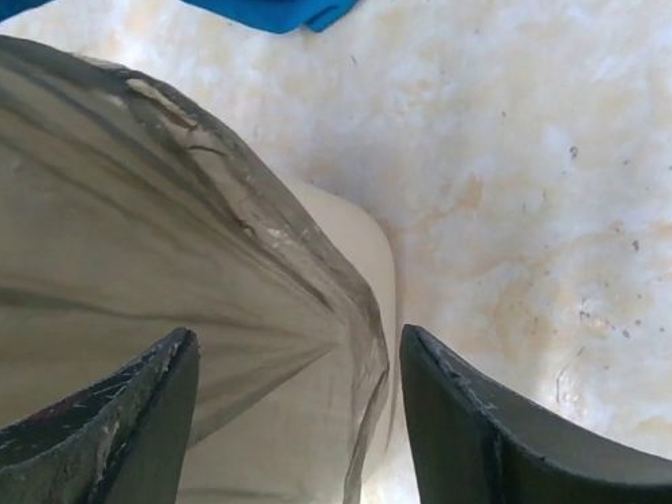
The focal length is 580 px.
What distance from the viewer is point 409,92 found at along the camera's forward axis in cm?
36.0

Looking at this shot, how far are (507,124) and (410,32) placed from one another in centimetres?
9.1

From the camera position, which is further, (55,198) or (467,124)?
(467,124)

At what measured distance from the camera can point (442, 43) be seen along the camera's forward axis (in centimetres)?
35.2

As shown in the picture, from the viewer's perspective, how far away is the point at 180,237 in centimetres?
18.3

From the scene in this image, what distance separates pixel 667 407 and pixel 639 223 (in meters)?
0.086

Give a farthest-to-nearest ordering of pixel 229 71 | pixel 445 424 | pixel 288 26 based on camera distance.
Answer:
pixel 229 71 > pixel 288 26 > pixel 445 424

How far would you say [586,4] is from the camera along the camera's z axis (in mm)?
307

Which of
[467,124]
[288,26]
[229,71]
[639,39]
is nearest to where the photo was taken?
[639,39]

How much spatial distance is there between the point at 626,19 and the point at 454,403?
276 mm

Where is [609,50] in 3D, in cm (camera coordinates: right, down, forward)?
(13.8, -10.2, 29.9)

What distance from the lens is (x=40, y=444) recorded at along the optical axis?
74 millimetres

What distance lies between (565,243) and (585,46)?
10.4cm

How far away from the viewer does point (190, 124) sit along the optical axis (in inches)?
7.05

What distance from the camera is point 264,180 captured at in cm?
19.2

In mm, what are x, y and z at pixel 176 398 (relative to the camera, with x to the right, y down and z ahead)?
(-34, 31, 121)

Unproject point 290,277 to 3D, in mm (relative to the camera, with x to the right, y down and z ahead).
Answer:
(-16, 9, 204)

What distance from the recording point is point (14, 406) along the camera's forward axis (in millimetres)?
144

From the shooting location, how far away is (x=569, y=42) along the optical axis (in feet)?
1.019

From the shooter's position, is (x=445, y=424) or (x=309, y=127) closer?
(x=445, y=424)

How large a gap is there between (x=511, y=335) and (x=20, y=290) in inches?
9.50

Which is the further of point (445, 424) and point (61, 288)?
point (61, 288)

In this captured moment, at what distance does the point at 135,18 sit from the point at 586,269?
45.0cm
